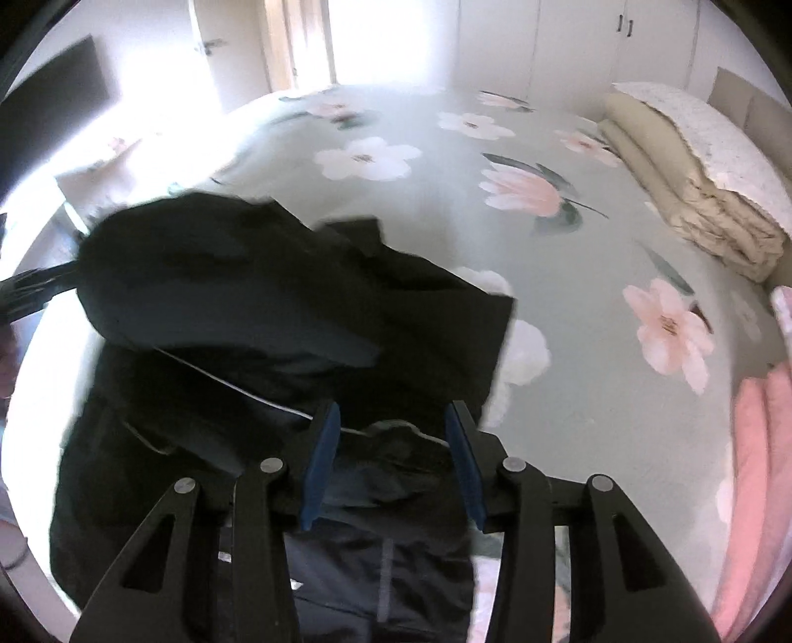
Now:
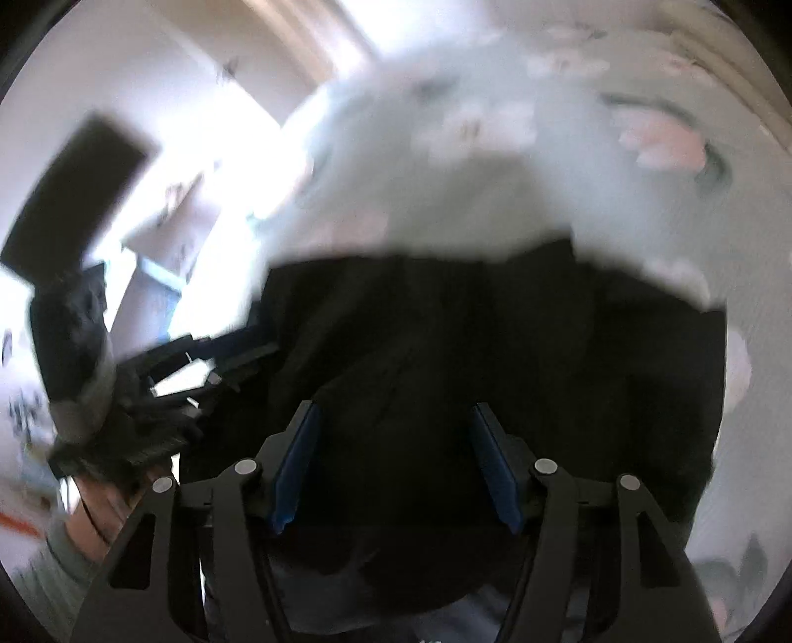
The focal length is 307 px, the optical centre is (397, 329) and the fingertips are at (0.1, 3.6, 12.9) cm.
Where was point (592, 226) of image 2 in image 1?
[419, 238]
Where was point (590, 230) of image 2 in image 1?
[415, 241]
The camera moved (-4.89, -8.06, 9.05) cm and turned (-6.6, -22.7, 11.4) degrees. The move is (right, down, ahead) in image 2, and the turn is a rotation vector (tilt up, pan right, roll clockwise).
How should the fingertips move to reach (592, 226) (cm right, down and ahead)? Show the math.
Same point in image 1: (419, 238)
Lens distortion: too large to triangulate
Depth: about 25.0 cm
Right of the camera: about 19.7 cm
Down from the camera: about -10.4 cm
From the fingertips = (right, down, depth) - fingertips = (19.7, -10.4, 25.0) - (0.1, 3.6, 12.9) = (19.6, -14.0, 12.1) cm
Would closing now pinch that exact spot? no
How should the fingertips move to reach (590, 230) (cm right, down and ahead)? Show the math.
Same point in image 1: (415, 241)
Lens distortion: too large to triangulate
Depth: about 24.9 cm
Right of the camera: about 19.2 cm
Down from the camera: about -9.8 cm
From the fingertips = (right, down, depth) - fingertips = (19.2, -9.8, 24.9) - (0.1, 3.6, 12.9) = (19.1, -13.4, 12.0) cm
Would closing now pinch that exact spot? no
